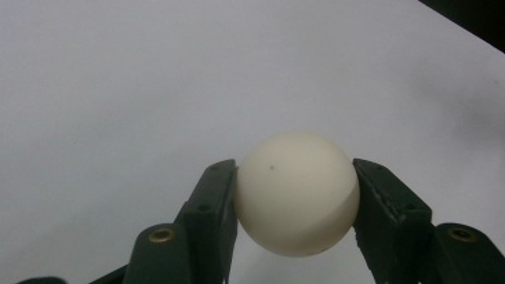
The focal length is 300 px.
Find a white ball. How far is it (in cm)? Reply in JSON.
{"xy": [298, 193], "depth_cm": 7.3}
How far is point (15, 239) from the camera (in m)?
0.155
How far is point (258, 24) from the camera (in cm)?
31.1
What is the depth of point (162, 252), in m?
0.059
